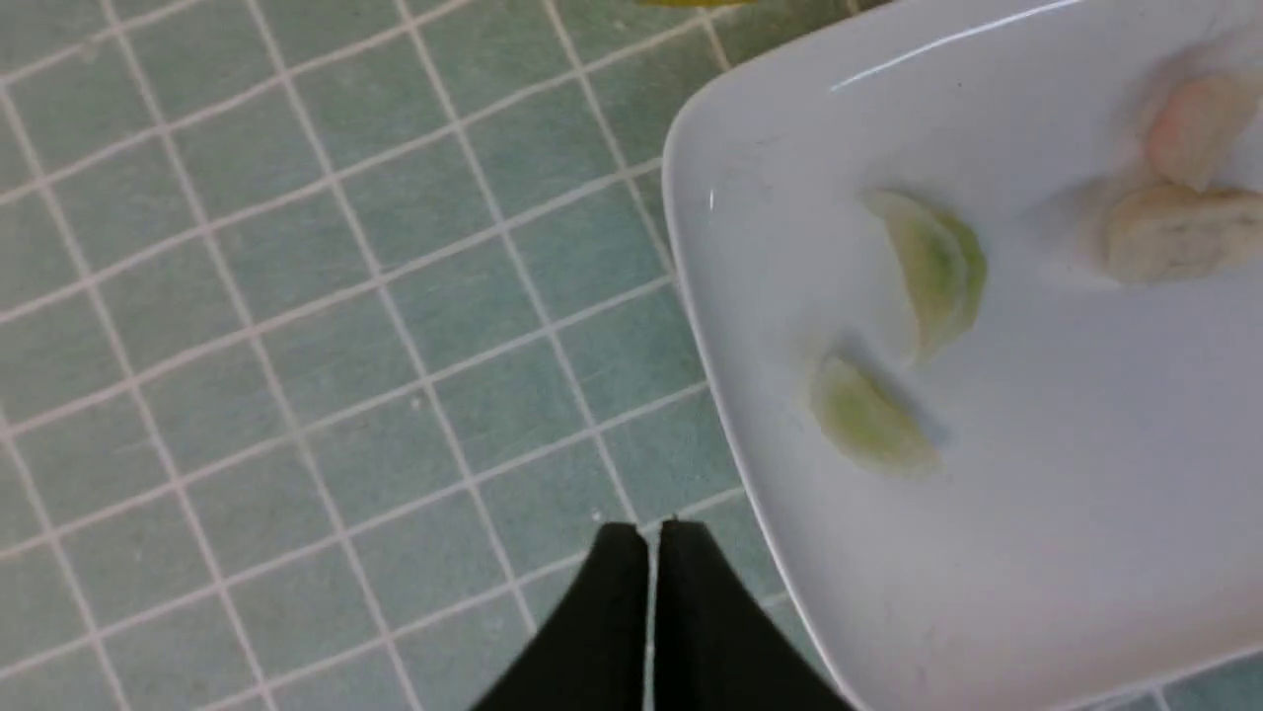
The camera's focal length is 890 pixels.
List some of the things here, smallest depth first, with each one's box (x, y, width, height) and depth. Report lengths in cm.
banana slice: [1105, 185, 158, 98]; 28.5 cm
pink fruit piece: [1146, 72, 117, 120]; 29.3 cm
banana slice: [864, 191, 123, 171]; 30.2 cm
banana slice: [811, 356, 129, 120]; 30.7 cm
white tray: [663, 0, 600, 711]; 30.8 cm

